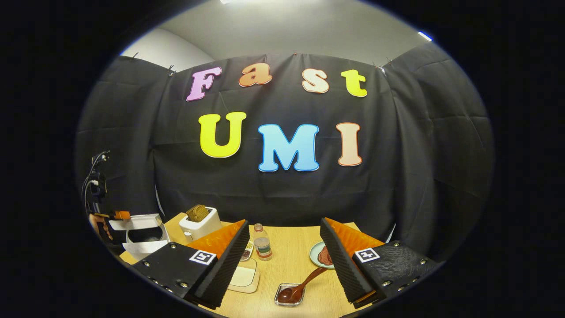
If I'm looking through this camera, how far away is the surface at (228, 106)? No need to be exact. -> Roughly 84 centimeters.
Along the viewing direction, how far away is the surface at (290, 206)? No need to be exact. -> I'd estimate 84 centimeters.
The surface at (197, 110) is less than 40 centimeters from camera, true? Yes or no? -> No
